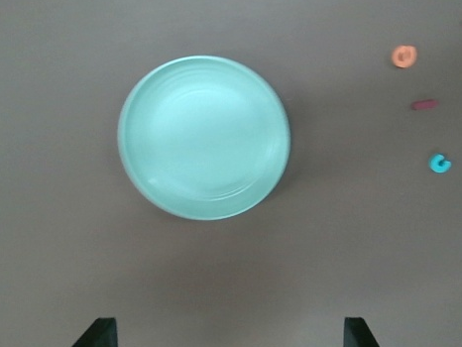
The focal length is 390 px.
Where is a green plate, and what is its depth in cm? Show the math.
Pixel: (205, 132)
Edges: (118, 137), (288, 137)
Apparent size = 288 − 118 = 170 px
True size ≈ 19.8 cm
Distance = focal length × true size / apparent size = 390 × 19.8 / 170 = 45.4 cm
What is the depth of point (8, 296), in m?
0.53
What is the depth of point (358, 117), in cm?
47.8
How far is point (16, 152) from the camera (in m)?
0.47
